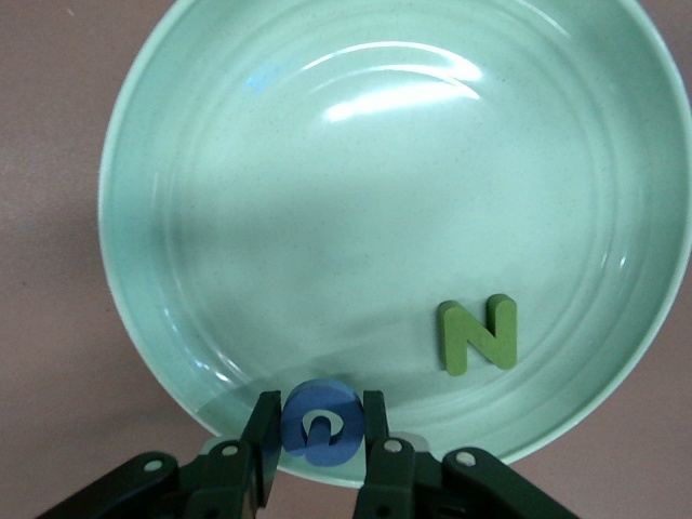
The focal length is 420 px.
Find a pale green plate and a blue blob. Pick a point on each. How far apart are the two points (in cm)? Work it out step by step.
Pale green plate: pixel (328, 168), depth: about 15.3 cm
Blue blob: pixel (322, 449), depth: about 14.4 cm
Offset across the image: about 9.9 cm
Depth offset = 15.3 - 14.4 = 0.9 cm
Straight-line distance = sqrt(offset across the image^2 + depth offset^2) = sqrt(9.9^2 + 0.9^2) = 9.9 cm
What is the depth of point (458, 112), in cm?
14.9
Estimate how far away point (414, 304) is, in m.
0.168
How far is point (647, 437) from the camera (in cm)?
19.4
